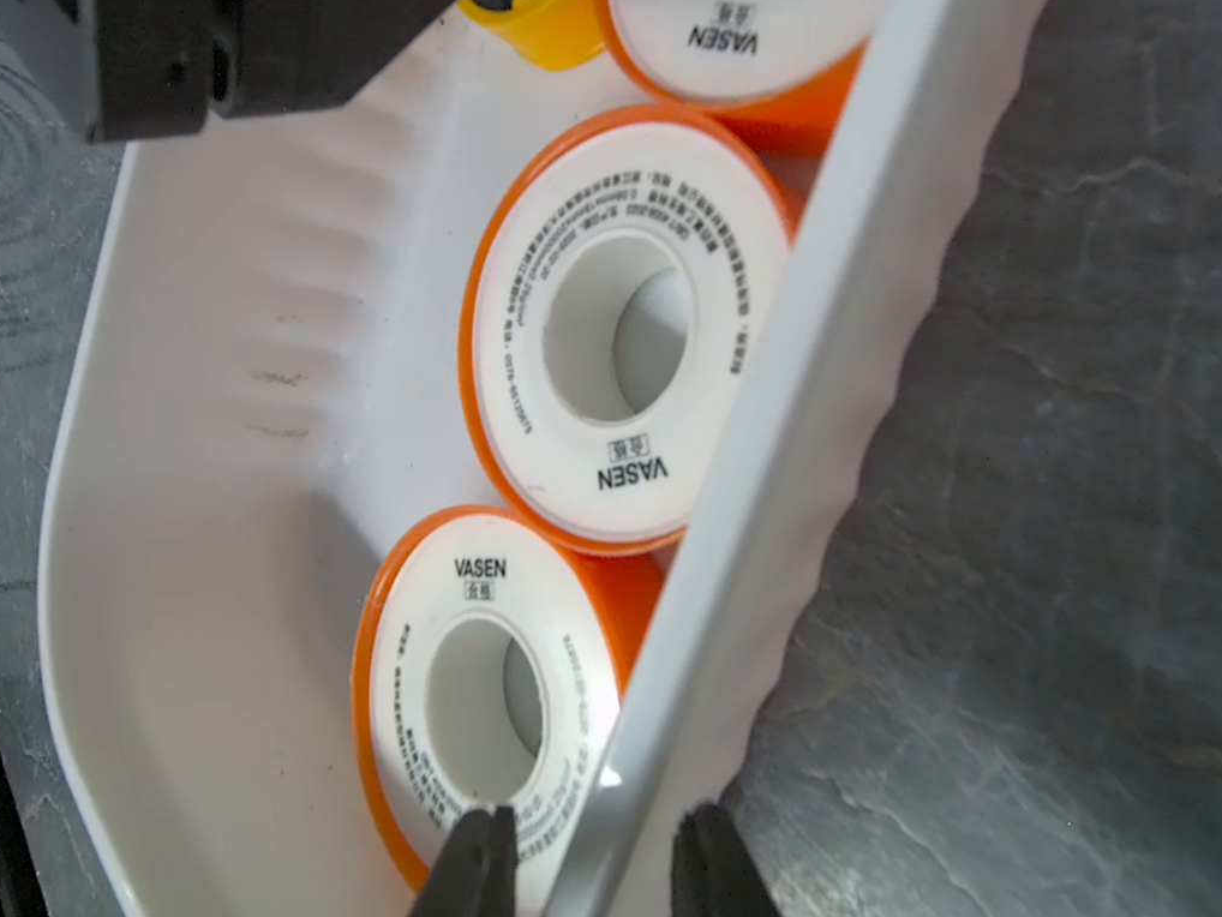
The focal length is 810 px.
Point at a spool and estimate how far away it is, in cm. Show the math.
Pixel: (635, 247)
Edge pixels: (530, 522), (688, 111)
Size in the image = √((688 - 530)² + (522 - 111)²) = 440 px
Actual size ≈ 7.1 cm
Distance = focal length · actual size / size in the image = 810 · 7.1 / 440 = 13.1 cm
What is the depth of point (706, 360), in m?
0.128
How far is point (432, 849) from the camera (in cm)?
15.6
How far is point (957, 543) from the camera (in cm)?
12.7
